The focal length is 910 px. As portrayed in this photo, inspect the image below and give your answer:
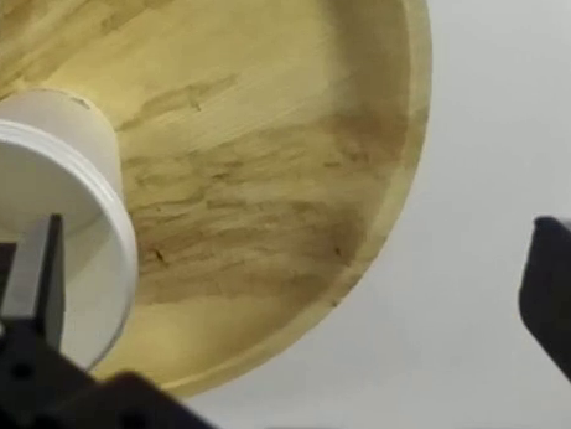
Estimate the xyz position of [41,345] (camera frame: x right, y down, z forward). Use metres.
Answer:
(-0.031, 0.017, 0.113)

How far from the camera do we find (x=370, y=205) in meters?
0.32

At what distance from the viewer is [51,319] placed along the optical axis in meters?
0.13

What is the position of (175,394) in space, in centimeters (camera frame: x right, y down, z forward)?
(-4.2, 6.7, 34.3)

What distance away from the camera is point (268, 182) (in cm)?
33.1

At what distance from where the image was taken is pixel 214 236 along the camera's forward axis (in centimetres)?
33.8

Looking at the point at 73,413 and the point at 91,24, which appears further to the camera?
the point at 91,24

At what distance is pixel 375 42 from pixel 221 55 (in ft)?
0.17

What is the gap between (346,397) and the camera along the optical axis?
424 mm

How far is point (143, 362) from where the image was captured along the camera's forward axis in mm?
345

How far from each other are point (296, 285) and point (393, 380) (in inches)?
4.34

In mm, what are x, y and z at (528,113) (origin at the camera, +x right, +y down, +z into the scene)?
(98, -42, 391)

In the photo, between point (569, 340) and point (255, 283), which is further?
point (255, 283)

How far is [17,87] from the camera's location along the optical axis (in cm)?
31.8

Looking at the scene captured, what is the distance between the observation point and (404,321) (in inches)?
16.36

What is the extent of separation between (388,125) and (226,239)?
7.3cm

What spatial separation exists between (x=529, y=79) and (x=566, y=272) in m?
0.24

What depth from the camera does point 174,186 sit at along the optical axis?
1.089 ft

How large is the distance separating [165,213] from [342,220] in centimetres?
6.4

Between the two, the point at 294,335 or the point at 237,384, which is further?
the point at 237,384

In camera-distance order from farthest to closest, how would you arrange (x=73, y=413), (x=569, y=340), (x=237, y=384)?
(x=237, y=384) → (x=569, y=340) → (x=73, y=413)

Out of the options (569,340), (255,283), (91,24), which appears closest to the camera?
(569,340)

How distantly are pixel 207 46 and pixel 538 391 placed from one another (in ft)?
0.77
